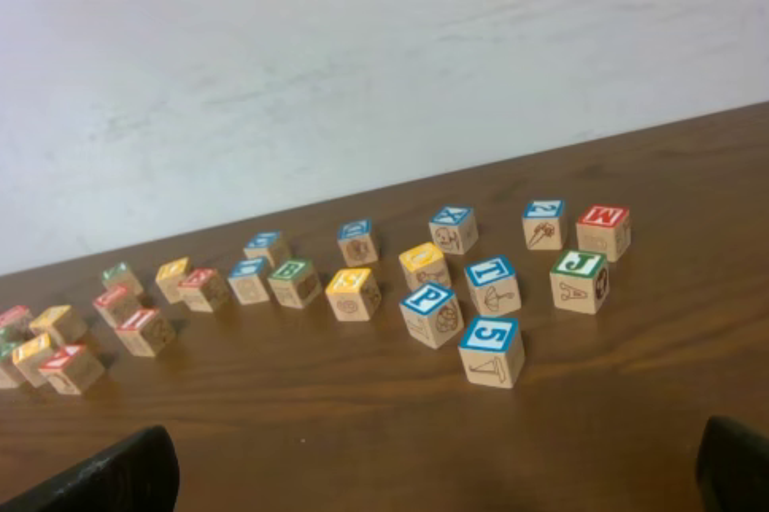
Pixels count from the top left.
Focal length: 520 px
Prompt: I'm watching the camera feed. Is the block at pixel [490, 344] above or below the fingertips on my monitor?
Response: above

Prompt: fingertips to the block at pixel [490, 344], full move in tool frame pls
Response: right: 3.6 centimeters, down: 8.7 centimeters, forward: 19.0 centimeters

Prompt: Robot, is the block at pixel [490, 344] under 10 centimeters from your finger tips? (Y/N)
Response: N

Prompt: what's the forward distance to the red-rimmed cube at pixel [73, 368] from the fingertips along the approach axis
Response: ~27.5 centimeters

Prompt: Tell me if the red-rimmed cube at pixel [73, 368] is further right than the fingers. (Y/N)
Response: N

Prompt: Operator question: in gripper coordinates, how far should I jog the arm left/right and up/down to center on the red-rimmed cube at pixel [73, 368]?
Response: left: 28.9 centimeters, down: 16.4 centimeters

